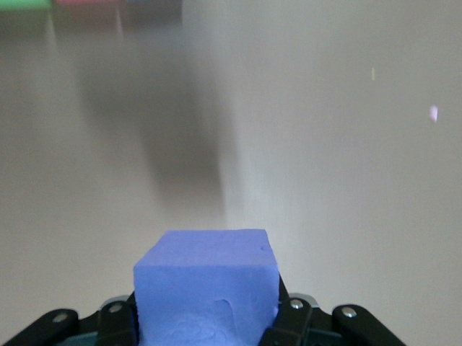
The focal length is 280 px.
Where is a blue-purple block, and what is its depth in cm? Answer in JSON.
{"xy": [207, 284], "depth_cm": 11.7}
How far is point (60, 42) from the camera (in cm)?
27.6
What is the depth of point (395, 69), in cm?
29.9
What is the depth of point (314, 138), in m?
0.301
